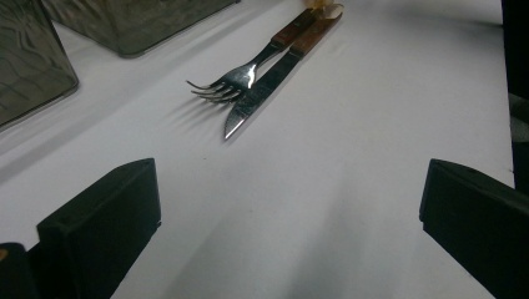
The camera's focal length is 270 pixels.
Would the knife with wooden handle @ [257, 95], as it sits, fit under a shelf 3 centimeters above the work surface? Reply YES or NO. YES.
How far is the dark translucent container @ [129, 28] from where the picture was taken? 18.3 centimeters.
